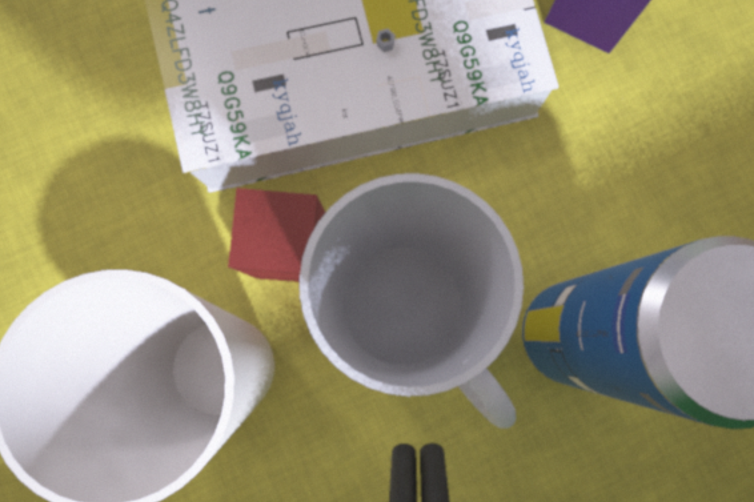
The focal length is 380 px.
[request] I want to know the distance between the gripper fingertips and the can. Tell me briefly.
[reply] roughly 4.0 inches
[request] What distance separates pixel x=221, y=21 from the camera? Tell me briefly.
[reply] Looks like 8.8 inches.
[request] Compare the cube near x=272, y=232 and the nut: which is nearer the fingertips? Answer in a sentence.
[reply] Pretty sure it's the cube.
